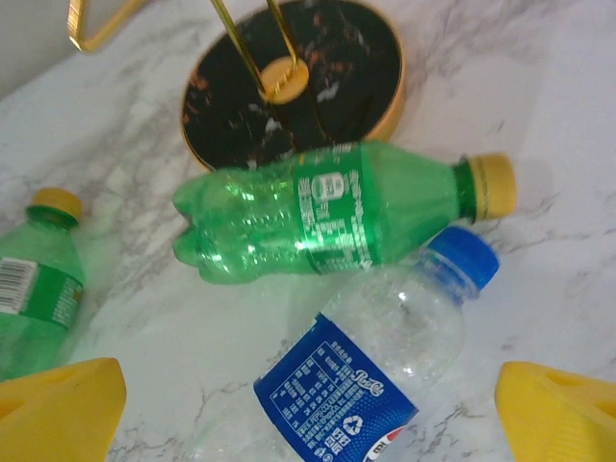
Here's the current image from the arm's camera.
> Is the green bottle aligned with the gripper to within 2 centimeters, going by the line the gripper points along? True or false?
True.
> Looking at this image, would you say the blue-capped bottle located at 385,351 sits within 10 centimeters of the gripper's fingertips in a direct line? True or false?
True.
